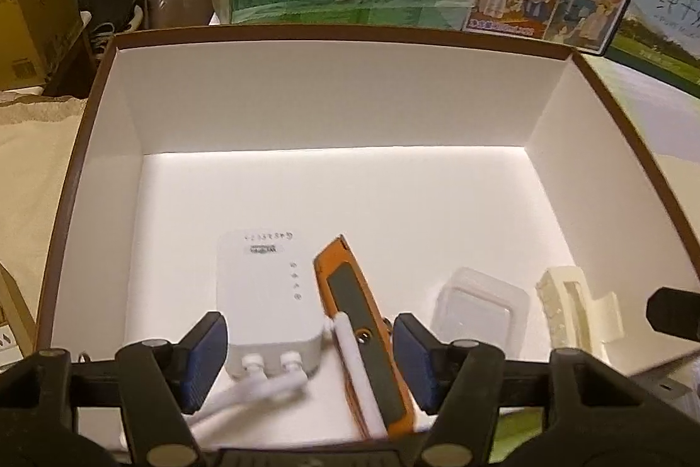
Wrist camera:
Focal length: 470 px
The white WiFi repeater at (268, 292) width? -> From the image, the width of the white WiFi repeater at (268, 292) is estimated at 5.6 cm.
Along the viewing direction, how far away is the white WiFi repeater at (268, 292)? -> In camera coordinates, the white WiFi repeater at (268, 292) has a depth of 25.5 cm.
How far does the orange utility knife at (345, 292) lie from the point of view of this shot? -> The estimated depth of the orange utility knife at (345, 292) from the camera is 28.7 cm.
